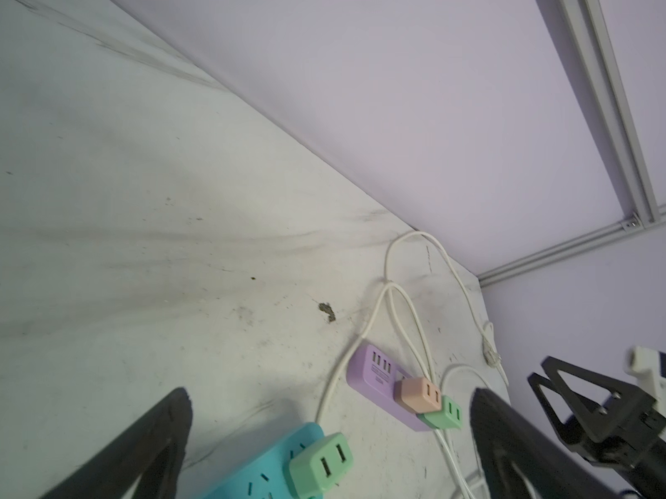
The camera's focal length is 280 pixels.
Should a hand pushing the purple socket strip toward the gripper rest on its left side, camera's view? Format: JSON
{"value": "no"}

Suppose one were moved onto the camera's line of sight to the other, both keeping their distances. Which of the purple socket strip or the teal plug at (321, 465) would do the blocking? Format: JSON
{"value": "the teal plug"}

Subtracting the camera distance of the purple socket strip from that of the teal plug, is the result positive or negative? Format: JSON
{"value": "negative"}

